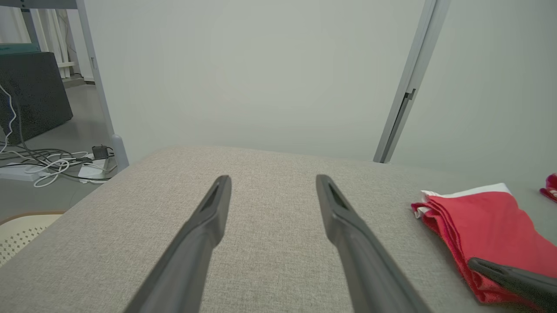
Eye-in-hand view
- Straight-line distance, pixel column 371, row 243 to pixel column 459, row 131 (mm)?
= 822
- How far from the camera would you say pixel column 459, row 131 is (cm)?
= 66.2
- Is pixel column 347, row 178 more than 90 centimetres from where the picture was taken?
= no
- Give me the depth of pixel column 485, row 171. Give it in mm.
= 711
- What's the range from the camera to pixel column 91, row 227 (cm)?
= 24.6
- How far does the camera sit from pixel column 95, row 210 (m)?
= 0.272
